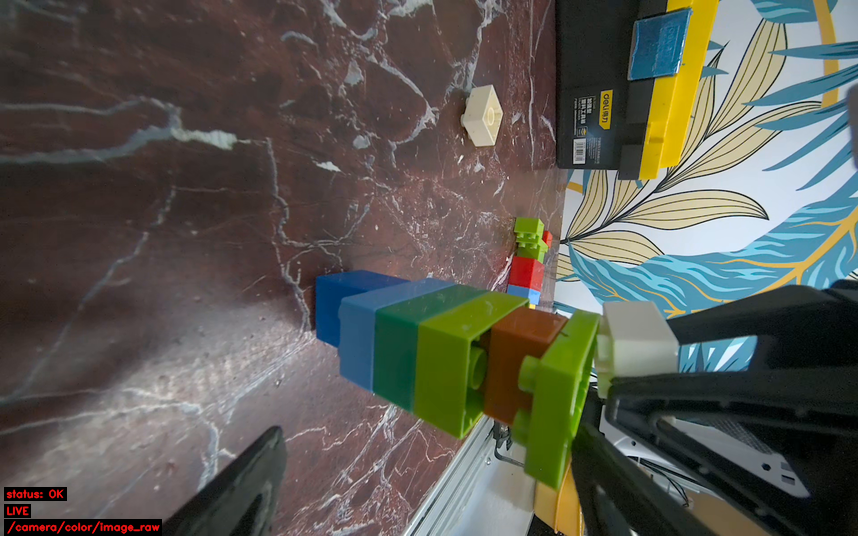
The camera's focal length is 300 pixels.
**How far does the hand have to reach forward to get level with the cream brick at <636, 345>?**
0.8 in ahead.

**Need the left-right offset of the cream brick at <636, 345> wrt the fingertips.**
2.8 in right, roughly.

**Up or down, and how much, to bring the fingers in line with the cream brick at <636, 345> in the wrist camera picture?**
Jog 0.7 in up.

